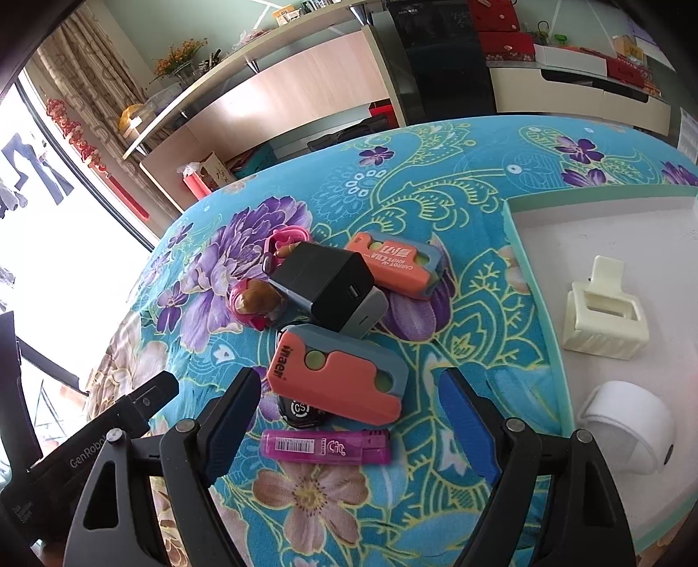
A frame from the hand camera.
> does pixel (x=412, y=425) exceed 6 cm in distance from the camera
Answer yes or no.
Yes
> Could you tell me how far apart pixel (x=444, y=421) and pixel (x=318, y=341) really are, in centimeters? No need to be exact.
Approximately 8 cm.
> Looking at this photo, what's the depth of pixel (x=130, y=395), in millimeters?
About 106 mm.
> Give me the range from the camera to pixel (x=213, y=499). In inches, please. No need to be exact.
Somewhere near 5 in.
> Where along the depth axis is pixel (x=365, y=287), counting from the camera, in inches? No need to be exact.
Close to 6 in.
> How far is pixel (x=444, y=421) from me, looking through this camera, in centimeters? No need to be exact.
Around 12 cm.
